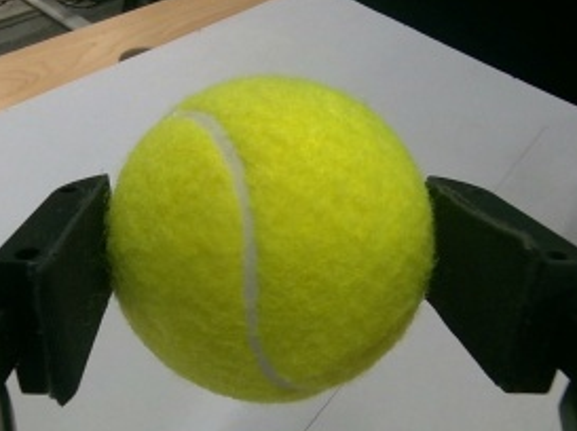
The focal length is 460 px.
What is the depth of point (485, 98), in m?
0.432
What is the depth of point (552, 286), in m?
0.073
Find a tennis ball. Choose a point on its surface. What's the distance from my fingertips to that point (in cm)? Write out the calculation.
Where the fingertips would meet: at (256, 227), depth ≈ 10.8 cm
Tennis ball: at (269, 241), depth ≈ 7.7 cm
Ahead = object depth - fingertip depth = 7.7 - 10.8 = -3.1 cm
Right of the fingertips ≈ 0.1 cm
Down from the fingertips ≈ 0.4 cm
Distance = √(ahead² + right² + down²) = √((-3.1)² + 0.1² + 0.4²) = 3.1 cm
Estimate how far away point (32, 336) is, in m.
0.076
